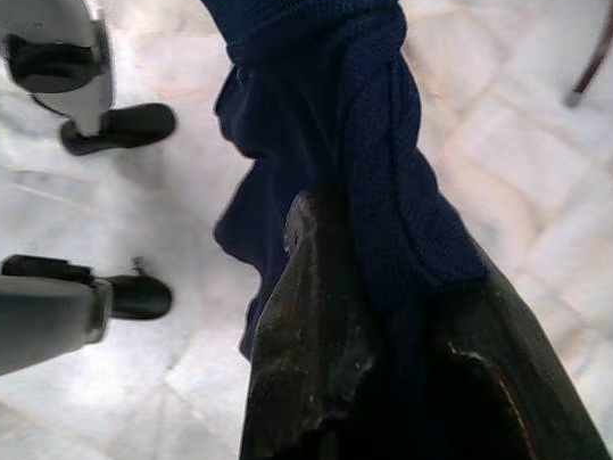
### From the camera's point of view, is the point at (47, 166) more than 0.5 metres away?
yep

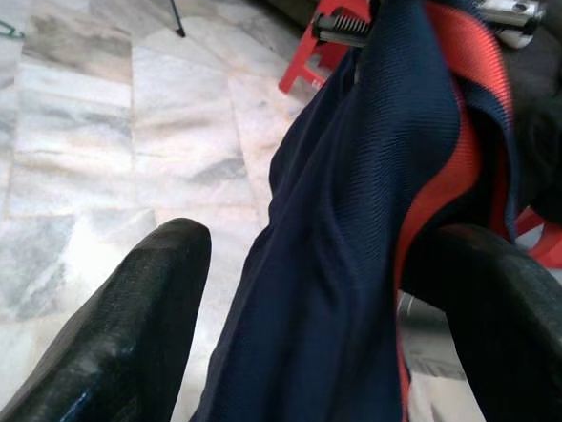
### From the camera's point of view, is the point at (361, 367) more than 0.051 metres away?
yep

